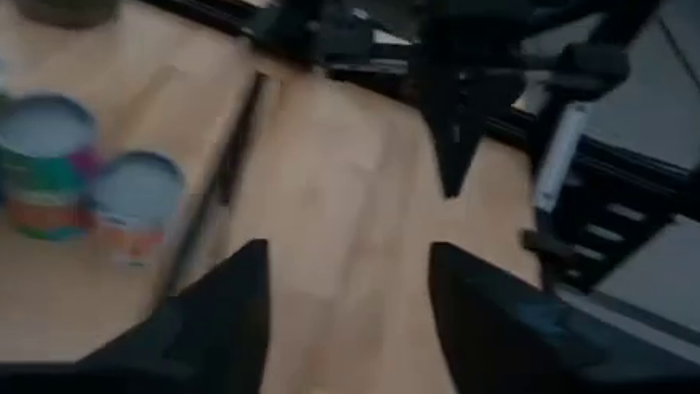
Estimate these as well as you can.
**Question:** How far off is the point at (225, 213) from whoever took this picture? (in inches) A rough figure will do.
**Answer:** 19 in.

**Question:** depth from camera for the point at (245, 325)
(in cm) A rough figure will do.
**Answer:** 8 cm.

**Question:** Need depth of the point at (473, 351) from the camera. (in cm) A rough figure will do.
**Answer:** 9 cm.

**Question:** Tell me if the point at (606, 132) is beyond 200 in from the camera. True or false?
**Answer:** False.

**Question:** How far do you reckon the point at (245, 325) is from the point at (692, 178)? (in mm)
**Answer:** 819 mm.

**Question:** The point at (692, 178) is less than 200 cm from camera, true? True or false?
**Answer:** True.

